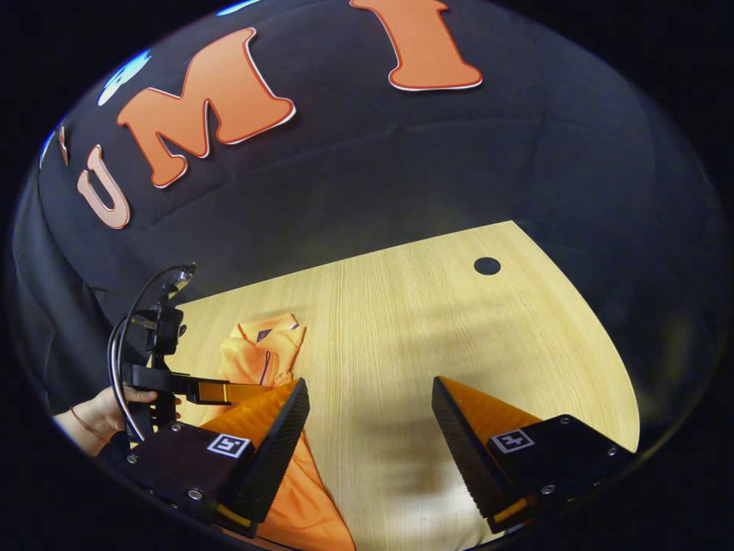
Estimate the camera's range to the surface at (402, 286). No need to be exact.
approximately 461 millimeters
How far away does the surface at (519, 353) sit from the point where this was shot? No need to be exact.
approximately 282 millimeters
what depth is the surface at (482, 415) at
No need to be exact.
approximately 89 millimeters
